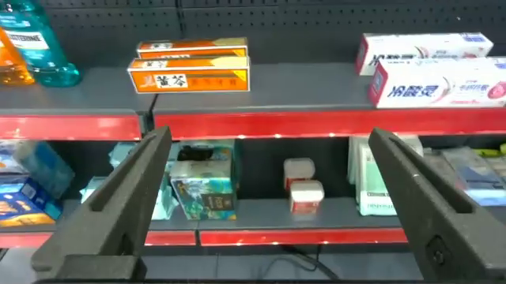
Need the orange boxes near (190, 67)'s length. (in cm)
18 cm

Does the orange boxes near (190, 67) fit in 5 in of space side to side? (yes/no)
yes

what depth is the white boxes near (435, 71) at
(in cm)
35 cm

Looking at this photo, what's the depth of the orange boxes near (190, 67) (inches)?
16 in

